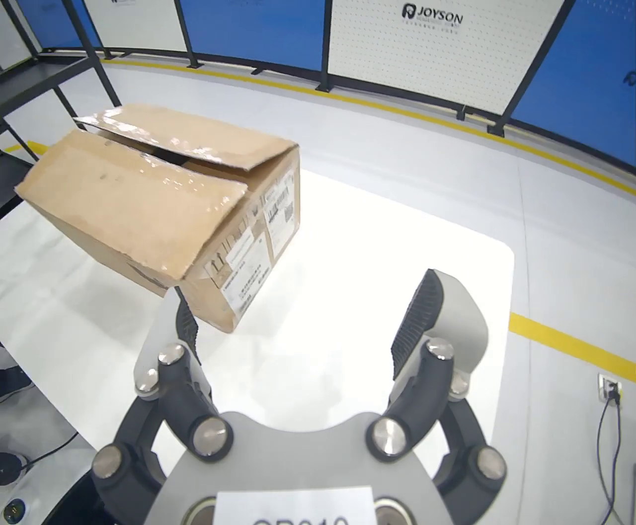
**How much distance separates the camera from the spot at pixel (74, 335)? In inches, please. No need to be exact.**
14in

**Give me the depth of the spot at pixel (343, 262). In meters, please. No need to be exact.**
0.42m

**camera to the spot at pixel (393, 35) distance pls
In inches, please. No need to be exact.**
64in

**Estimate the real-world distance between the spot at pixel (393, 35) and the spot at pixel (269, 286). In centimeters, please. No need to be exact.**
223cm

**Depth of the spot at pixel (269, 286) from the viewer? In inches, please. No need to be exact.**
16in

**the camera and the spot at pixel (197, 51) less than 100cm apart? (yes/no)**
No

